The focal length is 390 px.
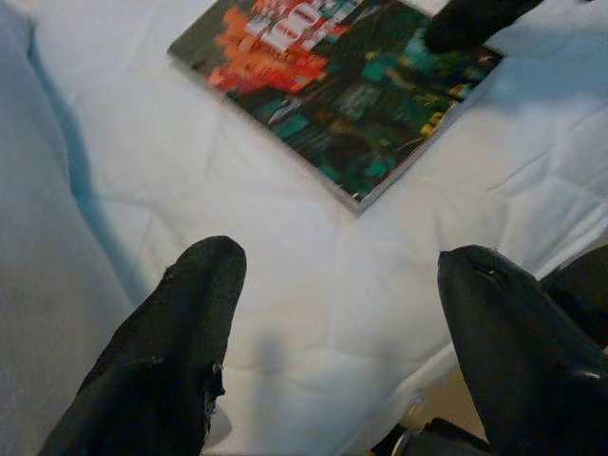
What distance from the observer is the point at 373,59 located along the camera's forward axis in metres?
0.281

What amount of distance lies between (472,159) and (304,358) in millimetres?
169

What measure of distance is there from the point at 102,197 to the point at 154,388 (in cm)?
23.8

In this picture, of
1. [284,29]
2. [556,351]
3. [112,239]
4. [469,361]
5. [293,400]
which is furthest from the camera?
[284,29]

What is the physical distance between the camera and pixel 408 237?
0.240m

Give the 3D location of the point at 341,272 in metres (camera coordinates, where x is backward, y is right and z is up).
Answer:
(-0.231, 0.020, -0.026)

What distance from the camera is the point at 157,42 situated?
0.326 m

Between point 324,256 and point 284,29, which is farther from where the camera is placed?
point 284,29

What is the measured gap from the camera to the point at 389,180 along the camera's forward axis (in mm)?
247

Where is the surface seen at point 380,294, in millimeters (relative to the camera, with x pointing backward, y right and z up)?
(-230, 43, -39)

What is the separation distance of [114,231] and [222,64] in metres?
0.147

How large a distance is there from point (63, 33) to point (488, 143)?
370mm

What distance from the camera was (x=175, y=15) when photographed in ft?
1.107

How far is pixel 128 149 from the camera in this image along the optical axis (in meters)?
0.277

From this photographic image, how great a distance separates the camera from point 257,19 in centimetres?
30.6

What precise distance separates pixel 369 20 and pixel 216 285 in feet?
0.930

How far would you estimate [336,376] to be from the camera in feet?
0.718

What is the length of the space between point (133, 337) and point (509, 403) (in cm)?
6.7

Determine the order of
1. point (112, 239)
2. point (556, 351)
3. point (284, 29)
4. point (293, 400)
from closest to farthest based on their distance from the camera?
1. point (556, 351)
2. point (293, 400)
3. point (112, 239)
4. point (284, 29)

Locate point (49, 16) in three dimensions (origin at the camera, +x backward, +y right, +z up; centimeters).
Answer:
(-35.6, -23.8, 19.6)

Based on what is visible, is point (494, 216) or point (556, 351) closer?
point (556, 351)

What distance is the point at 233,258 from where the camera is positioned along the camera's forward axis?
93 millimetres

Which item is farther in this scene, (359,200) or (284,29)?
(284,29)
